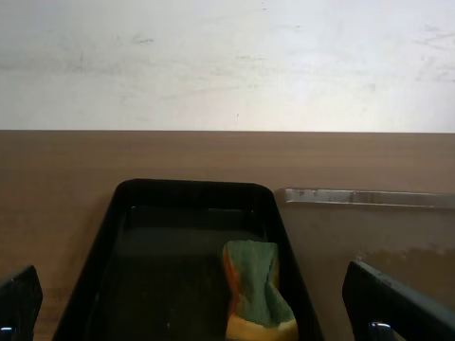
Input: From the fingertips, how far forward (along the gripper axis) is the sponge?
Output: 9.2 centimetres
Input: How much lateral travel brings the tool tip in line with the black tray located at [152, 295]?
Output: 3.9 centimetres to the left
Input: Give me the in-plane correction for aiming the gripper at the sponge.
Output: 5.3 centimetres to the right, 13.7 centimetres down
Input: Tell me whether the jaws would still fall short of the black tray once pushed 19 centimetres along their axis.
Output: No
Input: Does the hand have to go higher or lower in its camera image to point at the black tray?
Output: Down
